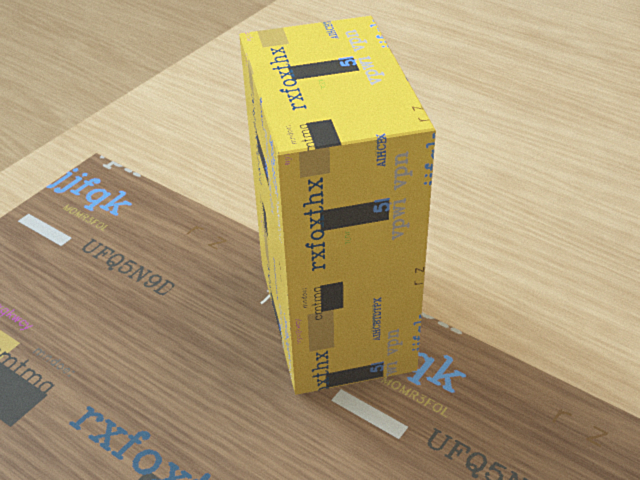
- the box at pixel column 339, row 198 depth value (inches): 14
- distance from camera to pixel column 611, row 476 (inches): 15
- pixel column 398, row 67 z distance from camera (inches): 14
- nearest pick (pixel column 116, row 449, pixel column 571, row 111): pixel column 116, row 449
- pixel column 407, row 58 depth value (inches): 26
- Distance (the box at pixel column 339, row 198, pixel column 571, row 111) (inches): 12
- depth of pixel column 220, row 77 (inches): 25
